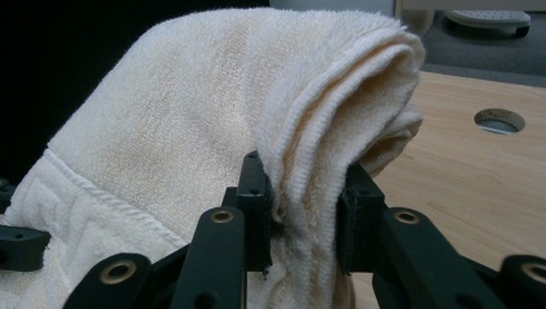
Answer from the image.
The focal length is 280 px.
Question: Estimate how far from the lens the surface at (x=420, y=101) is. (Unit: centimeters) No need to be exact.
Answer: 40 centimeters.

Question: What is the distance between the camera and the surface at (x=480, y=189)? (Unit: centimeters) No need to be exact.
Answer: 28 centimeters.

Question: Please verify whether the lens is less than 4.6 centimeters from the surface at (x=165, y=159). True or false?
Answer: False.

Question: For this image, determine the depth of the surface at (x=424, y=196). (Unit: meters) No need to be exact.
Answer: 0.29 meters.

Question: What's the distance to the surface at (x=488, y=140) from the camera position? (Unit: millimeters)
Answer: 319 millimeters.

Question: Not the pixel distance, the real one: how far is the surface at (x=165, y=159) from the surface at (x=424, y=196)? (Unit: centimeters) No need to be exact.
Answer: 27 centimeters.

